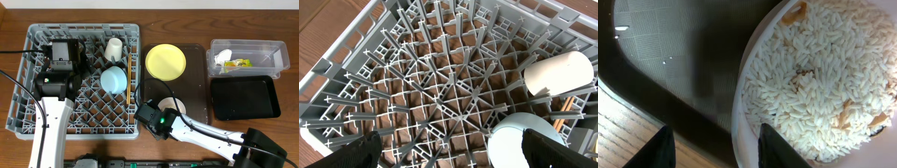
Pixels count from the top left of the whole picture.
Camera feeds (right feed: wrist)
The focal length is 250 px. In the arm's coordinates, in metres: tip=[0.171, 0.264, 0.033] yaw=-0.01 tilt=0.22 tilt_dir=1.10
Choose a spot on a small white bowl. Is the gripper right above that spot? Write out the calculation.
Small white bowl: pixel (895, 147)
Where the gripper would land: (704, 102)
Gap right in the picture ~ 0.096 m
Gap up in the picture ~ -0.018 m
Picture right, in the arm's axes = (cos(yaw), sin(yaw)) = (cos(-0.01), sin(-0.01)) = (1.000, -0.010)
Picture up, in the arm's axes = (-sin(yaw), cos(yaw)) = (0.010, 1.000)
Move = gap right * picture right + gap up * picture up = 0.096 * (1.000, -0.010) + (-0.018) * (0.010, 1.000) = (0.096, -0.019) m
Target = tip + move = (0.171, 0.264) + (0.096, -0.019) = (0.267, 0.245) m
Length of the move = sqrt(0.096**2 + (-0.019)**2) = 0.098 m
Lined up (within 0.02 m)? 0.098 >= 0.02, so no
